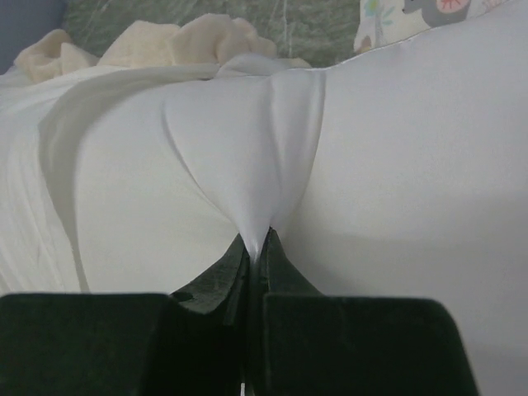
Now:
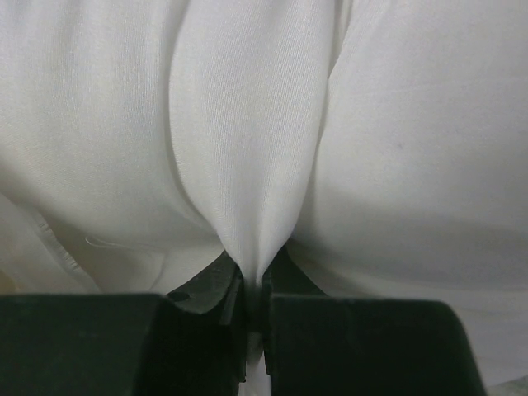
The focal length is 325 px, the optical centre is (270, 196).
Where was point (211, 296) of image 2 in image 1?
on the gripper
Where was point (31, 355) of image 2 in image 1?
on the gripper
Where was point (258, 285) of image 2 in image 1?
on the gripper
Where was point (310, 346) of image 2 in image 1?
on the gripper
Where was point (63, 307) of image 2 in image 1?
on the gripper
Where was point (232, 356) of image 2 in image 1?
on the gripper
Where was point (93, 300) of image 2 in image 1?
on the gripper
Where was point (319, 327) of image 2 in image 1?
on the gripper
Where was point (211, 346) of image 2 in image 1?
on the gripper
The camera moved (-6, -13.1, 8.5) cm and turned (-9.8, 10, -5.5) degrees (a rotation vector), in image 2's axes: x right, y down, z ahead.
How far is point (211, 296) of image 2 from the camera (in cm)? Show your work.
Match in image 1: it moves with the camera, so can't triangulate
Depth by eye ~ 7.4 cm
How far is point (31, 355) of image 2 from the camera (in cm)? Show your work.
Match in image 1: it moves with the camera, so can't triangulate
Depth by eye ~ 3.0 cm
